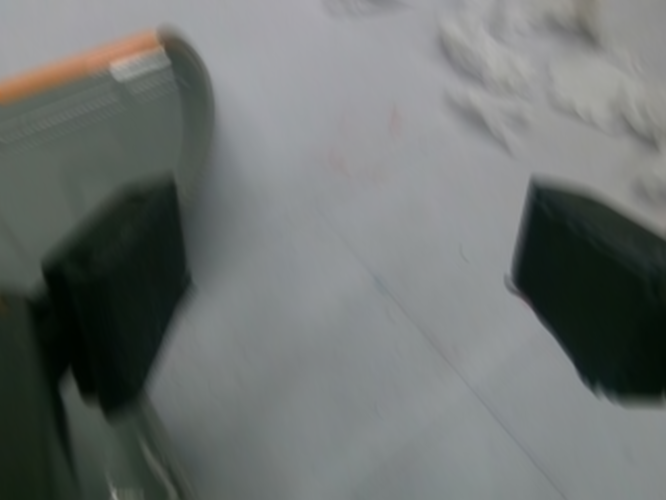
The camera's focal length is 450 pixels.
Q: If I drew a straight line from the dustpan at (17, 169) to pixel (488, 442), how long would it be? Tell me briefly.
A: Close to 8.4 inches.
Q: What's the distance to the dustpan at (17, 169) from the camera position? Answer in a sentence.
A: The dustpan at (17, 169) sits about 7.5 inches away.
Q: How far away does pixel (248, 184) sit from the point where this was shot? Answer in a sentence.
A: It's 7.6 inches away.
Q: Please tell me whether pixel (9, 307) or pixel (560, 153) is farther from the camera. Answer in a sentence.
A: Pixel (560, 153) lies farther out.
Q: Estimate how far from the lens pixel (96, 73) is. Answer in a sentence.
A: It's about 8.5 inches away.
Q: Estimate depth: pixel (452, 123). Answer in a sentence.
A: It's about 8.4 inches away.
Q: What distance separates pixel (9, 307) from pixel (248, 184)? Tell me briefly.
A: About 5.1 inches, straight-line.
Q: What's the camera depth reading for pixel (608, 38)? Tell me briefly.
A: 9.8 inches or so.
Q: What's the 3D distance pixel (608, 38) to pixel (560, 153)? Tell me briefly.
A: approx 3.7 inches
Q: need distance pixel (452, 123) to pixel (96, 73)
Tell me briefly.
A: roughly 6.8 inches
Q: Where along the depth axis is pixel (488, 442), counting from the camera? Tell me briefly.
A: About 5.6 inches from the camera.
